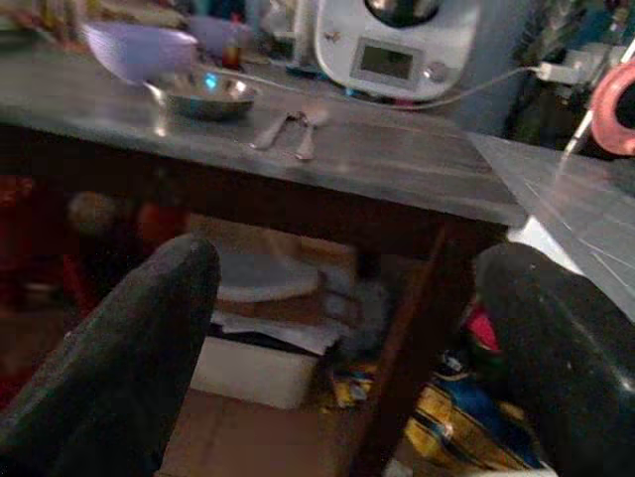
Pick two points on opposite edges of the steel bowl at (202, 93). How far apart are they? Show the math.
Physical span ~ 12.0 cm
Edge pixels: (147, 87), (254, 100)
Span in the image = sqrt((254 - 147)**2 + (100 - 87)**2) = 108 px
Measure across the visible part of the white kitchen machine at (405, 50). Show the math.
Physical span ~ 27.8 cm
Edge pixels: (316, 50), (470, 50)
Span in the image = 470 - 316 = 154 px
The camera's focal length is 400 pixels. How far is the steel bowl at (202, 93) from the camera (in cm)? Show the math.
Depth = focal length * physical span / span in the image = 400 * 12.0 / 108 = 44.4 cm
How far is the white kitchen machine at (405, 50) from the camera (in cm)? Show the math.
Depth = focal length * physical span / span in the image = 400 * 27.8 / 154 = 72.2 cm
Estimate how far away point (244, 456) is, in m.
0.84
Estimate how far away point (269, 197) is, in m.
0.43
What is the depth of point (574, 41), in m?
0.78
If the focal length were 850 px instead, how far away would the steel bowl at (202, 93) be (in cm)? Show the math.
Depth = focal length * physical span / span in the image = 850 * 12.0 / 108 = 94.4 cm
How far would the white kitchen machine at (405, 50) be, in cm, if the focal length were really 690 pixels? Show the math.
Depth = focal length * physical span / span in the image = 690 * 27.8 / 154 = 124.6 cm
